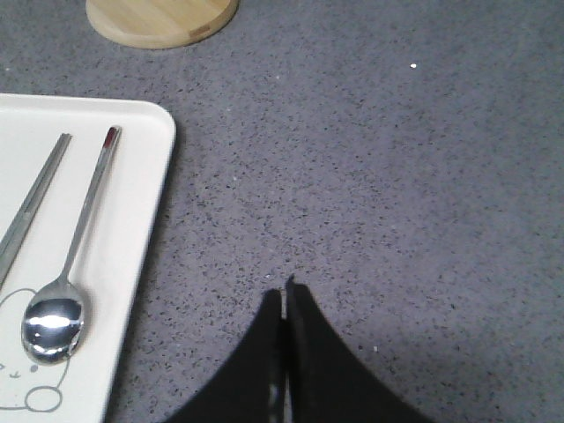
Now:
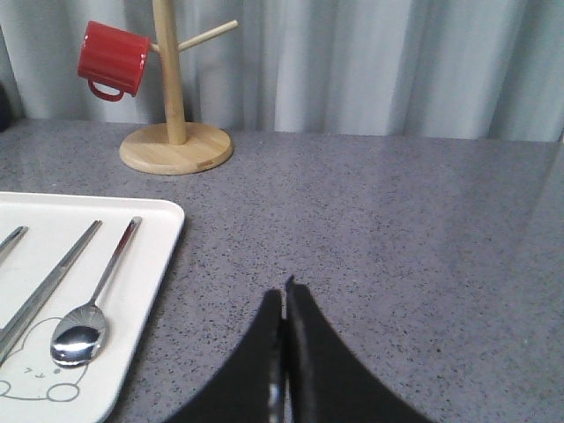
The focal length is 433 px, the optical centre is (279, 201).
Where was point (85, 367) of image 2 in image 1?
[66, 362]
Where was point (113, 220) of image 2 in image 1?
[85, 133]
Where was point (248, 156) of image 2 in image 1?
[258, 12]
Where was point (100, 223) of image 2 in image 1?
[69, 137]
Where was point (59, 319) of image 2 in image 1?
[30, 292]
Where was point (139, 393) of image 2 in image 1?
[132, 397]
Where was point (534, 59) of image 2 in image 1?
out of view
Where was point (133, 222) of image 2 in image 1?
[110, 137]
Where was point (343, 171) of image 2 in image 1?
[387, 37]
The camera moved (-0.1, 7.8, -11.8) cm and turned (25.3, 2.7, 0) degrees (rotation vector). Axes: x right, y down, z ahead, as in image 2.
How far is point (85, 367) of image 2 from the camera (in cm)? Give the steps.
In image 1: (66, 362)
Lens distortion: small
Corrected for the turn = (66, 362) rotated by (-25.3, -2.7, 0) degrees = (-41, 656)
Shift in y = 656 - 367 = 289 px
Pixels from centre = 656 - 201 = 455 px
Depth = (focal length * move down - pixels from centre * move ahead) / shift = (433 * 7.8 - 455 * (-11.8)) / 289 = (3377.4 - (-5369)) / 289 = 8746.4 / 289 = 30.3 cm
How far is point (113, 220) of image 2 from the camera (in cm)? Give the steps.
In image 1: (85, 133)
Lens distortion: small
Corrected for the turn = (85, 133) rotated by (-25.3, -2.7, 0) degrees = (53, 329)
Shift in y = 329 - 220 = 109 px
Pixels from centre = 329 - 201 = 128 px
Depth = (focal length * move down - pixels from centre * move ahead) / shift = (433 * 7.8 - 128 * (-11.8)) / 109 = (3377.4 - (-1510.4)) / 109 = 4887.8 / 109 = 44.8 cm
